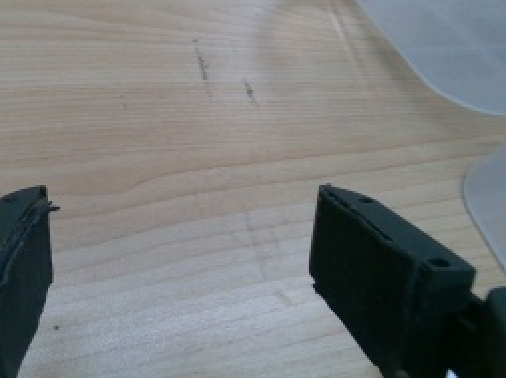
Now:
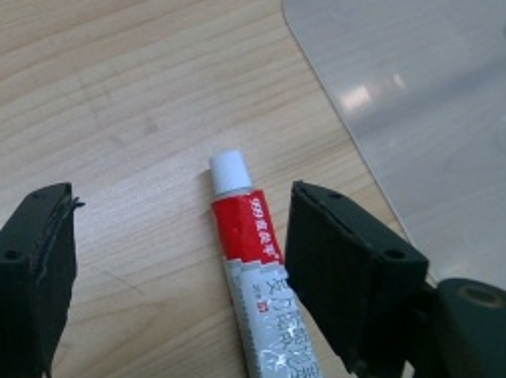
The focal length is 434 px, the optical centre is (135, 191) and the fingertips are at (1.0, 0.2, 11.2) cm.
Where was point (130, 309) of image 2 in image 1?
out of view
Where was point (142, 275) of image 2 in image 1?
out of view
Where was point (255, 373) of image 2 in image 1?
out of view
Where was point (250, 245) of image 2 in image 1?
out of view
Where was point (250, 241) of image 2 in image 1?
out of view
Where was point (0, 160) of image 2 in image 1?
[150, 288]
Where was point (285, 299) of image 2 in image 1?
out of view
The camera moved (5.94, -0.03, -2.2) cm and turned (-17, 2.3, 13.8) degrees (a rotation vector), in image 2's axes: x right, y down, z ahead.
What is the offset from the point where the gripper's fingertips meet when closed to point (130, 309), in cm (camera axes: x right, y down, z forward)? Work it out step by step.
Match in image 1: out of view, so can't triangulate
Depth ≈ 17.3 cm
Right of the camera = (x − centre x) × depth / focal length = (130 − 135) × 17.3 / 434 = -0.2 cm
Down from the camera = (y − centre y) × depth / focal length = (309 − 191) × 17.3 / 434 = 4.7 cm
Offset = (right, down, depth) − fingertips = (-0.2, 4.7, 17.3) − (1.0, 0.2, 11.2) = (-1.2, 4.5, 6.1) cm
Between the fingers? no
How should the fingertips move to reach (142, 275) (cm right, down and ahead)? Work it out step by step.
Match in image 1: out of view, so can't triangulate
Depth ≈ 17.6 cm
Right of the camera = (x − centre x) × depth / focal length = (142 − 135) × 17.6 / 434 = 0.3 cm
Down from the camera = (y − centre y) × depth / focal length = (275 − 191) × 17.6 / 434 = 3.4 cm
Offset = (right, down, depth) − fingertips = (0.3, 3.4, 17.6) − (1.0, 0.2, 11.2) = (-0.7, 3.2, 6.4) cm
Between the fingers? no
